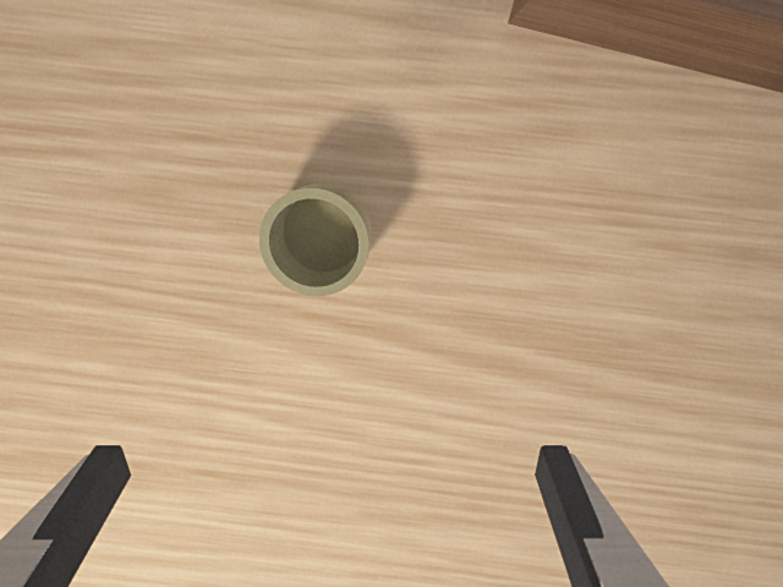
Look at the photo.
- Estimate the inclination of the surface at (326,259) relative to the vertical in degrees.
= 90
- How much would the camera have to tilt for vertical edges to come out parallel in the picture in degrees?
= 71
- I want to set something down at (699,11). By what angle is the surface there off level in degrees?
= 90
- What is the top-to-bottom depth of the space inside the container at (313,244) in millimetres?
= 15
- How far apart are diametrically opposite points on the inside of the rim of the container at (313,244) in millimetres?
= 26
